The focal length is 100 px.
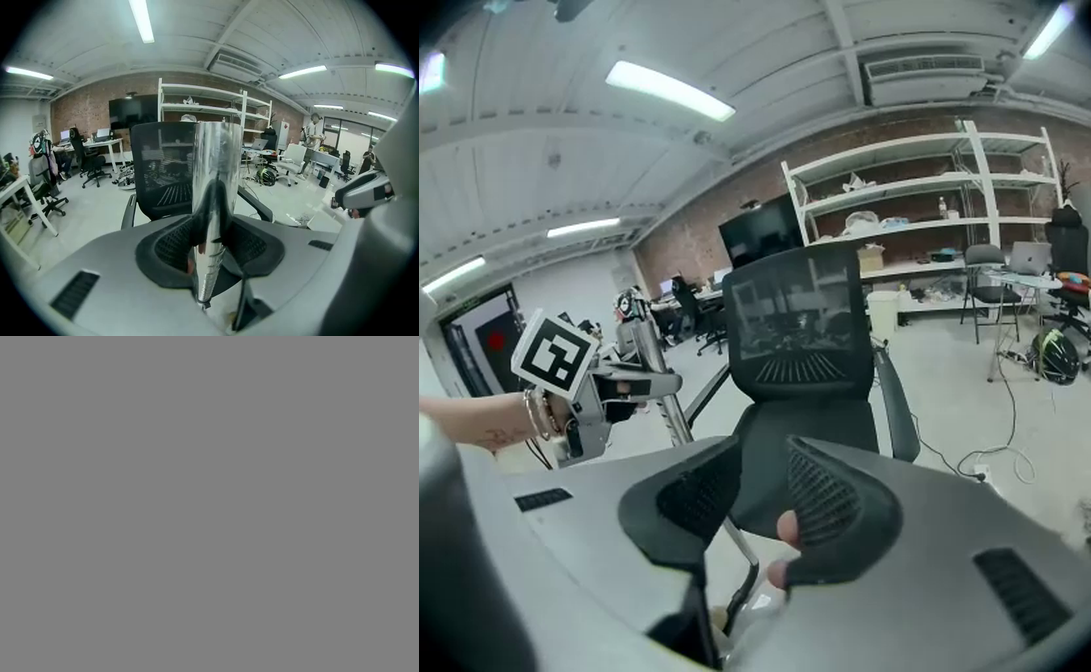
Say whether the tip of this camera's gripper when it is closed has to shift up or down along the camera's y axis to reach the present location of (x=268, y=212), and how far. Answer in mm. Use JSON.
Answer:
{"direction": "down", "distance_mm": 146}

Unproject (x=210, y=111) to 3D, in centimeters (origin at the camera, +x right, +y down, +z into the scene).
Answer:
(4.8, -157.9, 264.6)

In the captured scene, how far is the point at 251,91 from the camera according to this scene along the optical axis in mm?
2931

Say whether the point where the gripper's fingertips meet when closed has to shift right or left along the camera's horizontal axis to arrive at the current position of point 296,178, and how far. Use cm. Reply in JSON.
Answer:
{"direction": "right", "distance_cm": 248.8}

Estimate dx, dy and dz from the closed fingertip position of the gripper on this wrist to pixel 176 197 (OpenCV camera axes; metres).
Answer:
(-0.190, 0.117, 0.421)

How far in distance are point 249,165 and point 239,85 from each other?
2.742 metres

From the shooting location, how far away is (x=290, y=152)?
6.886 ft

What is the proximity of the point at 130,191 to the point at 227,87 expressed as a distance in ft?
12.424

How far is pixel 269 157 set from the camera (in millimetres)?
2511

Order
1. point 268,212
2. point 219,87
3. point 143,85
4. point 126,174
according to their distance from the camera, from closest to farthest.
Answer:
point 268,212, point 126,174, point 143,85, point 219,87

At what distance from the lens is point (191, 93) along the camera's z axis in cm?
229.2

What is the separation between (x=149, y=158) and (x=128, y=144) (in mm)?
2830

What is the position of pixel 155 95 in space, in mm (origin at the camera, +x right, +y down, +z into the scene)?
(-1257, -1680, 1855)

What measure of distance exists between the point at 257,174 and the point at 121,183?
8.866 feet

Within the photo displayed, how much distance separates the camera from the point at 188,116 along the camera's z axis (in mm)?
2217

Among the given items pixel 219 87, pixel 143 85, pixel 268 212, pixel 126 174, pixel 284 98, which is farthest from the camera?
pixel 284 98

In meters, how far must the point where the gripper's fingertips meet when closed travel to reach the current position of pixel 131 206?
0.440

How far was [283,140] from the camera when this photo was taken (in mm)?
3407

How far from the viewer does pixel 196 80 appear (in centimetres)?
237.5

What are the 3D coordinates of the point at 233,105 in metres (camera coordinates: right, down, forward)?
(0.790, -1.957, 2.864)

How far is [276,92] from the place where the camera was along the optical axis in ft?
9.291

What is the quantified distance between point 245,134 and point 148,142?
354.2cm

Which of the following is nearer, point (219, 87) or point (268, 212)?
point (268, 212)

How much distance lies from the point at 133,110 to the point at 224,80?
109.41 inches

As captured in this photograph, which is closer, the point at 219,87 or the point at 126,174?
the point at 126,174

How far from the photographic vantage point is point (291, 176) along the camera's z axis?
7.671 ft
